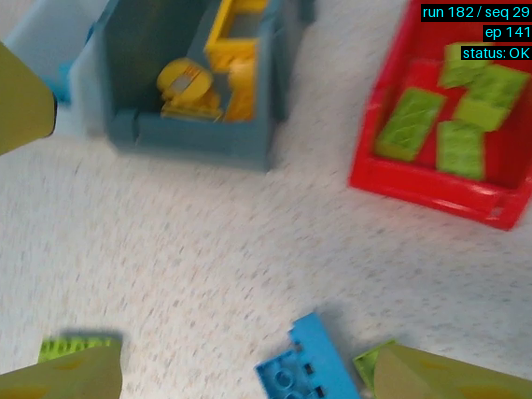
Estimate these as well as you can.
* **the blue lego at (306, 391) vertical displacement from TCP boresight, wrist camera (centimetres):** down 13.6
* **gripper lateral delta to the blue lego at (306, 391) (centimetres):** right 4.2
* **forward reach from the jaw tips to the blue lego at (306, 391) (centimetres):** 10.4
